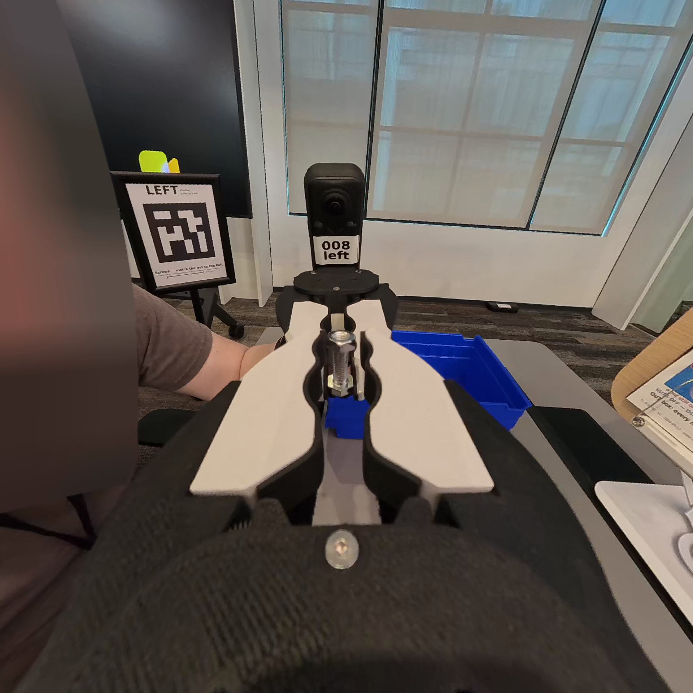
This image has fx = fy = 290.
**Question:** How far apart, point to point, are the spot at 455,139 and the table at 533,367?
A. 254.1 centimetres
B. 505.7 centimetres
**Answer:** A

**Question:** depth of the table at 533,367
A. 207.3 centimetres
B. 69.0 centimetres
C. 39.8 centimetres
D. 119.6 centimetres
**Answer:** B

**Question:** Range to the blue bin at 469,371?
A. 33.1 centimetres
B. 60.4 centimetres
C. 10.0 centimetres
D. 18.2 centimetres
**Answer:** B

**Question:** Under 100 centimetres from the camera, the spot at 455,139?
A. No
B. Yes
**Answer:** A

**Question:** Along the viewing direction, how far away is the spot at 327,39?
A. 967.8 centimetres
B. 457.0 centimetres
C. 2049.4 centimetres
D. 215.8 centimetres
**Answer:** D

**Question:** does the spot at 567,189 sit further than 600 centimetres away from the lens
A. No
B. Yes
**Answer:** A

